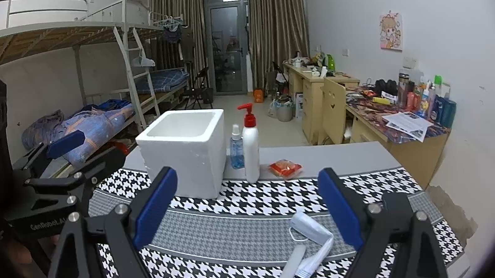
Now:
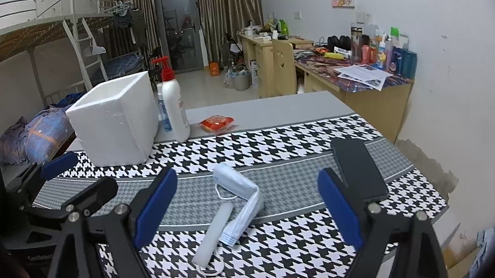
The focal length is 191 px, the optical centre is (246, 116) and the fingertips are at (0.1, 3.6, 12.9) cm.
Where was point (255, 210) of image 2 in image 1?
[327, 252]
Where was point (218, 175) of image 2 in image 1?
[296, 221]
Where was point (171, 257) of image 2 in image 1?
out of view
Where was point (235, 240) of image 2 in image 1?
[310, 275]
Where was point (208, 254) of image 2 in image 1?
out of view
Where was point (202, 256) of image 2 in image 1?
out of view
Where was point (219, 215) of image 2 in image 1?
[294, 255]
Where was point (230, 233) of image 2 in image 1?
[307, 270]
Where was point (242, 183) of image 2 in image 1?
[319, 230]
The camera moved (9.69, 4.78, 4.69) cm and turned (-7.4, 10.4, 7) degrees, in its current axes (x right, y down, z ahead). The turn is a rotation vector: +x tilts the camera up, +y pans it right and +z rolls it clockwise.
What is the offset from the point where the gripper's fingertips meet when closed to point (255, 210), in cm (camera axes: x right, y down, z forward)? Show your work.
Match in image 1: (327, 252)
Lens distortion: too large to triangulate
Estimated depth ~ 23.1 cm
Right of the camera ~ 1.2 cm
Down from the camera ~ 12.5 cm
From the fingertips = (right, down, depth) - fingertips = (1.2, 12.5, 23.1) - (0.1, 3.6, 12.9) = (1.1, 8.9, 10.2) cm
Is that point where the fingertips would close? no
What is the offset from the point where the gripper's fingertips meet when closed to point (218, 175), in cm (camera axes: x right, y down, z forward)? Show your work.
Match in image 1: (296, 221)
Lens distortion: too large to triangulate
Estimated depth ~ 28.6 cm
Right of the camera ~ -4.5 cm
Down from the camera ~ 9.1 cm
From the fingertips = (right, down, depth) - fingertips = (-4.5, 9.1, 28.6) - (0.1, 3.6, 12.9) = (-4.6, 5.5, 15.7) cm
Is that point where the fingertips would close? no
